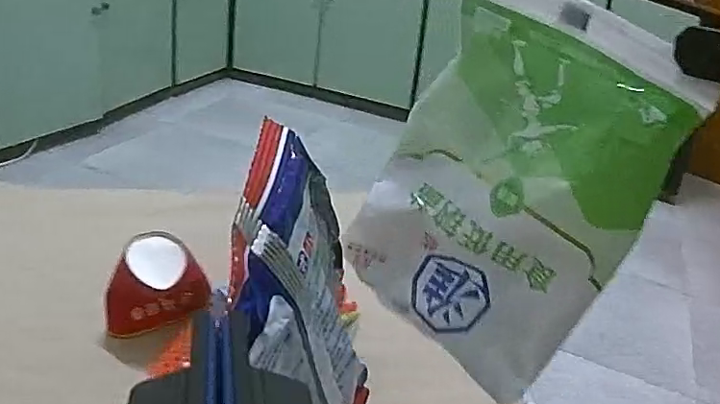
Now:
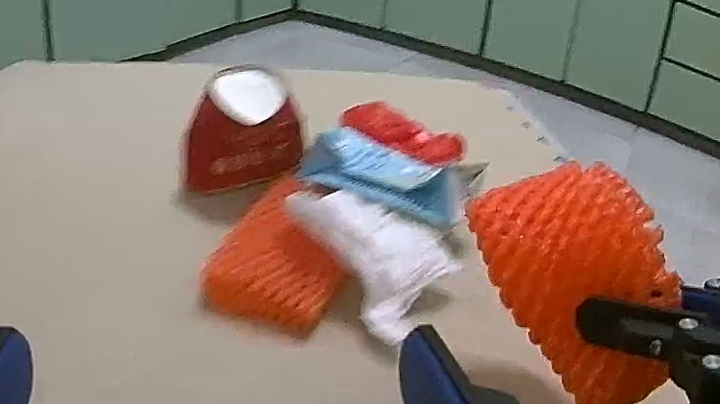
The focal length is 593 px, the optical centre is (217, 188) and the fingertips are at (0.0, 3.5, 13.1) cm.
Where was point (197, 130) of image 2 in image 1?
[114, 290]
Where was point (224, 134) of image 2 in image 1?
[138, 293]
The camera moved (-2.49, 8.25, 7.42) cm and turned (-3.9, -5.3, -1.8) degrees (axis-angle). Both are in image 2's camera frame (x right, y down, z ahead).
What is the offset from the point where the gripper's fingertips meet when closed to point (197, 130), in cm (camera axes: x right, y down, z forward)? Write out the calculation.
Same point in image 1: (114, 290)
Lens distortion: small
With the camera's turn undone = (114, 290) rotated by (3.9, 5.3, 1.8) degrees = (168, 246)
Parallax in y = 246 - 130 = 116 px
Pixels from centre = 246 - 188 = 58 px
Depth = (focal length · move down - pixels from centre · move ahead) / parallax = (593 · 8.25 - 58 · 7.42) / 116 = (4892.25 - 430.36) / 116 = 4461.89 / 116 = 38.5 cm
Right of the camera = (x - centre x) · depth / focal length = (197 - 217) · 38.5 / 593 = -1.3 cm
Down from the camera = (y - centre y) · depth / focal length = (130 - 188) · 38.5 / 593 = -3.8 cm
From the fingertips = (right, down, depth) - fingertips = (-1.3, -3.8, 38.5) - (0.0, 3.5, 13.1) = (-1.3, -7.3, 25.4) cm
Would closing now pinch that exact spot? no
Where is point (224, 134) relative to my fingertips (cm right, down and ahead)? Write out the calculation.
Same point in image 1: (138, 293)
Lens distortion: small
With the camera's turn undone = (138, 293) rotated by (3.9, 5.3, 1.8) degrees = (191, 249)
Parallax in y = 249 - 134 = 115 px
Pixels from centre = 249 - 188 = 61 px
Depth = (focal length · move down - pixels from centre · move ahead) / parallax = (593 · 8.25 - 61 · 7.42) / 115 = (4892.25 - 452.62) / 115 = 4439.63 / 115 = 38.6 cm
Right of the camera = (x - centre x) · depth / focal length = (224 - 217) · 38.6 / 593 = 0.5 cm
Down from the camera = (y - centre y) · depth / focal length = (134 - 188) · 38.6 / 593 = -3.5 cm
From the fingertips = (right, down, depth) - fingertips = (0.5, -3.5, 38.6) - (0.0, 3.5, 13.1) = (0.5, -7.0, 25.5) cm
Would closing now pinch that exact spot? no
